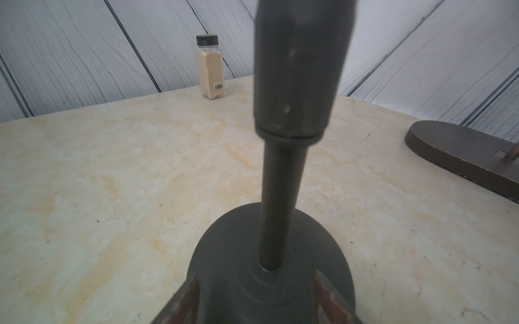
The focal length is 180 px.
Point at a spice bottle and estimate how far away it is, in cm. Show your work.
Location: (208, 53)
Opposite edges: (198, 68), (222, 65)
Span in the image = √((222 − 198)² + (68 − 65)²) = 24 px
True span ≈ 4.9 cm
Depth = focal length × true span / span in the image = 180 × 4.9 / 24 = 36.8 cm
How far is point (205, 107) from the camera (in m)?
0.355
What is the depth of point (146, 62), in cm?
39.1
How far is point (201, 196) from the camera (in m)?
0.188
